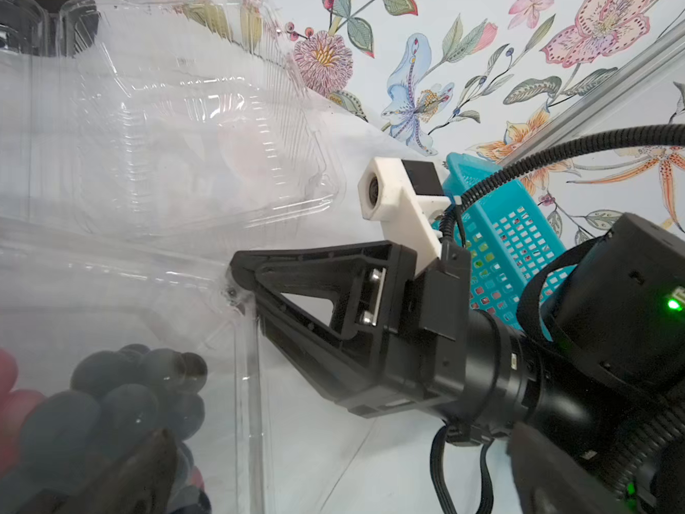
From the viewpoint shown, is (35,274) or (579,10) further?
(579,10)

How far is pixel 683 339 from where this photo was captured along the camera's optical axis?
4.64 inches

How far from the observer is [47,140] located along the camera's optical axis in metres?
0.199

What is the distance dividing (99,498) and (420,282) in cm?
11.5

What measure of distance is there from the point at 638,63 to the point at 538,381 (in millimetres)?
689

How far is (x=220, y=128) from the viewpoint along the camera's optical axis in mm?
300

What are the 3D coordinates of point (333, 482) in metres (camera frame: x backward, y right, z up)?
(-0.213, -0.006, -0.129)

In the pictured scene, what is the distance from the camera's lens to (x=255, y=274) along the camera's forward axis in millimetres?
162

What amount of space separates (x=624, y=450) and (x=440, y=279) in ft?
0.311

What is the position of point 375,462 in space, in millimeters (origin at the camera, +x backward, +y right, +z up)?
(-240, 23, -132)

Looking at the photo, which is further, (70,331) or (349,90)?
(349,90)

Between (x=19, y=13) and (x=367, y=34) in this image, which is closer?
(x=19, y=13)

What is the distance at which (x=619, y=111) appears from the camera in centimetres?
60.8

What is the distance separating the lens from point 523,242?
1.672 feet

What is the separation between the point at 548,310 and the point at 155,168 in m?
0.251

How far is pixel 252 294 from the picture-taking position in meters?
0.167

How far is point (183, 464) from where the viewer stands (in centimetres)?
11.4

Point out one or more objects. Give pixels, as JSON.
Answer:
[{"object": "clear container", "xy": [153, 282]}]
